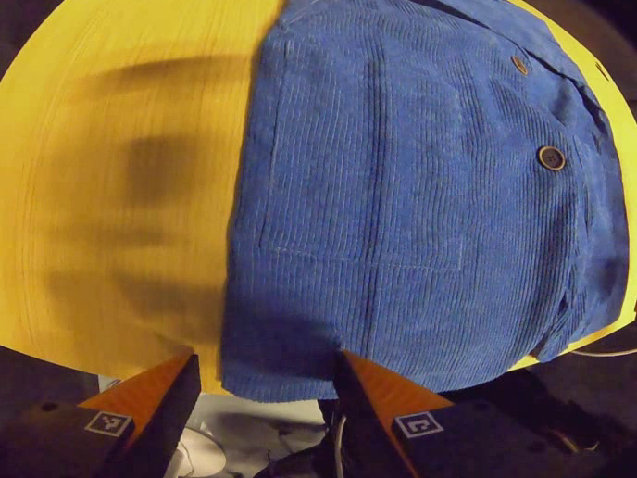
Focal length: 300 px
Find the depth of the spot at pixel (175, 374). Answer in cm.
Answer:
Roughly 10.6 cm.
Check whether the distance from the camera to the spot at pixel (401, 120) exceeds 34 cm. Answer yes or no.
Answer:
No.
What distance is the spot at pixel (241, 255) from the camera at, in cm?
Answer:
Roughly 13.9 cm.
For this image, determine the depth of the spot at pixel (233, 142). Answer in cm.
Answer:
Roughly 14.0 cm.
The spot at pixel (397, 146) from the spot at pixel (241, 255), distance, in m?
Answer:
Roughly 0.104 m.
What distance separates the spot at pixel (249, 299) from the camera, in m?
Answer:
Roughly 0.140 m.
